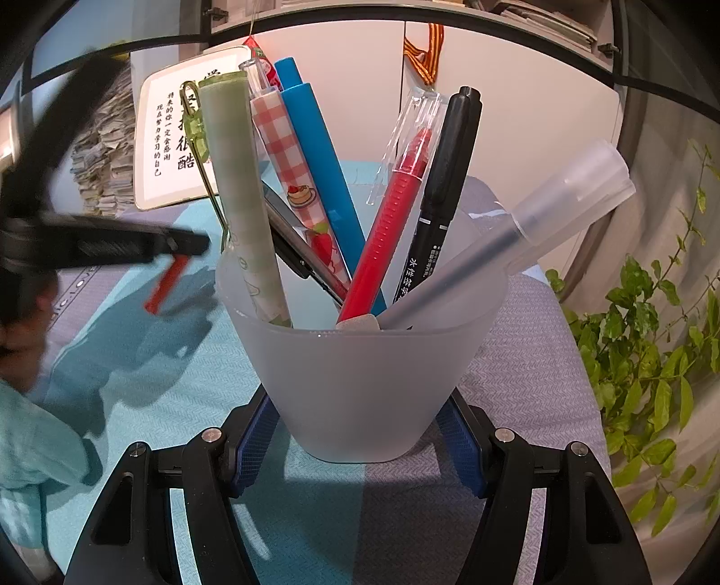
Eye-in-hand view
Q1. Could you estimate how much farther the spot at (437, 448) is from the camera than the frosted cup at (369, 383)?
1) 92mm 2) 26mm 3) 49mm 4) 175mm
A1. 3

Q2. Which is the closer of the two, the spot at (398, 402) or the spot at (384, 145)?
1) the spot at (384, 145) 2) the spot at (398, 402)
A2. 2

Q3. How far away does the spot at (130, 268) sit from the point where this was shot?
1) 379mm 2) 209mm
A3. 2

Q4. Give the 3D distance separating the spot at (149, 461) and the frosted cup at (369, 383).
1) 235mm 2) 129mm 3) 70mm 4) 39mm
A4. 3

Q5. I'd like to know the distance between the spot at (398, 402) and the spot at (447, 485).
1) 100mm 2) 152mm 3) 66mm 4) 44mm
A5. 3

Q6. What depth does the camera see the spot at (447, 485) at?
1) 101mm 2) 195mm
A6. 1

